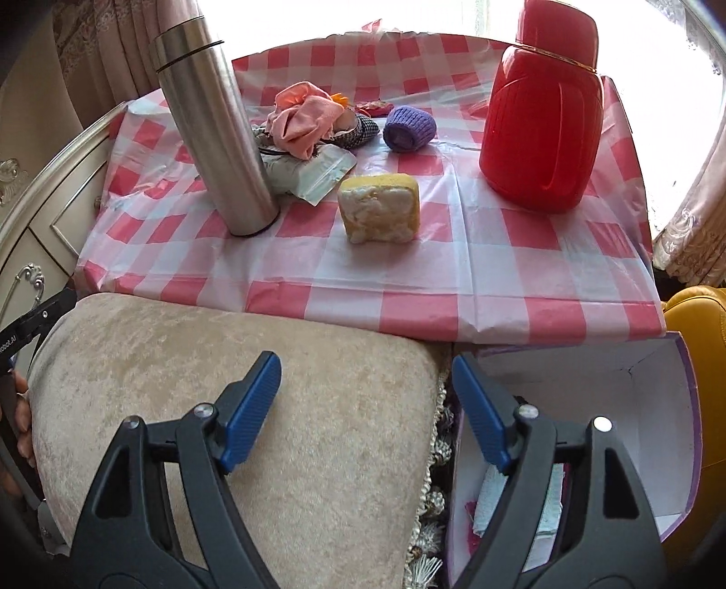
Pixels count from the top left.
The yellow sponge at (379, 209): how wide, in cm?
6 centimeters.
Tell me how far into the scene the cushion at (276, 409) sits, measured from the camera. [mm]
112 millimeters.
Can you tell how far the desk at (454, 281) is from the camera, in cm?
21 centimeters.
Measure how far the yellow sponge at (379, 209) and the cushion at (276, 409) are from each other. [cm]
16 centimeters.
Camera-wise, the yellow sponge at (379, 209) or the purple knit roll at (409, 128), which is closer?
The yellow sponge.
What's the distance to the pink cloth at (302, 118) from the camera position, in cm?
24 centimeters.
